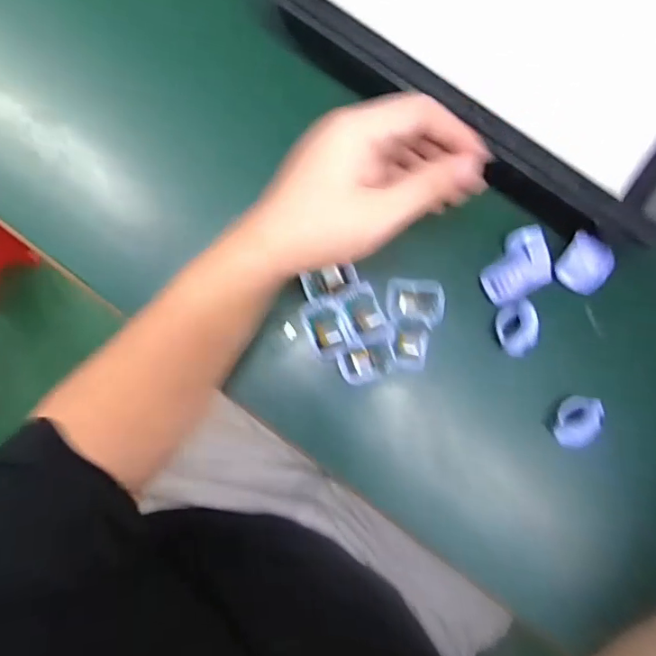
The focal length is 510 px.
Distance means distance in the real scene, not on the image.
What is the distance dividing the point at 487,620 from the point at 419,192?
18.27 inches

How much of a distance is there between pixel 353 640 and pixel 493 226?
395 millimetres

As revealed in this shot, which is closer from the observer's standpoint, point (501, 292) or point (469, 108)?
point (469, 108)

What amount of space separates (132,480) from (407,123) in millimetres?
300

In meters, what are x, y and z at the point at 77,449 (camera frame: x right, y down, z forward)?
(-0.165, 0.079, 0.337)

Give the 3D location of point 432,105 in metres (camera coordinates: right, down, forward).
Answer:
(0.060, -0.128, 0.296)

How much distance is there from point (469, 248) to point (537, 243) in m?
0.083

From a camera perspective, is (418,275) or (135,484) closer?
(135,484)

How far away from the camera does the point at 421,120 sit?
29.4 cm

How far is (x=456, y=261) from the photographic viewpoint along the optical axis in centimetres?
48.8

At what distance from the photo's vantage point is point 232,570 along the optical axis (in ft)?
1.448

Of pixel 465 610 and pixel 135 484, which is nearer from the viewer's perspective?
pixel 135 484

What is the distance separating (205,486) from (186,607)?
104 mm

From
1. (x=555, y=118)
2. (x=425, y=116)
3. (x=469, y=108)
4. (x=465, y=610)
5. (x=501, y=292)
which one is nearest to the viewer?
(x=425, y=116)

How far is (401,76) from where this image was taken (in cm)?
36.0

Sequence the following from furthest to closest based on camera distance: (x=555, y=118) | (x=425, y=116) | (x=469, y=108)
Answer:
(x=555, y=118)
(x=469, y=108)
(x=425, y=116)

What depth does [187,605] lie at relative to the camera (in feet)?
1.355

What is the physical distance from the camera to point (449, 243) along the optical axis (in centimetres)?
48.7

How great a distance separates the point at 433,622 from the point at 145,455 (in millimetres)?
361

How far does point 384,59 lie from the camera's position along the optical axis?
36.0 centimetres

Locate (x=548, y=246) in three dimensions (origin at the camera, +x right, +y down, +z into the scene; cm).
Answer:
(16.9, -6.3, 39.5)

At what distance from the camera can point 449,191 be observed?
1.007 feet

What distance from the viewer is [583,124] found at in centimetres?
45.6
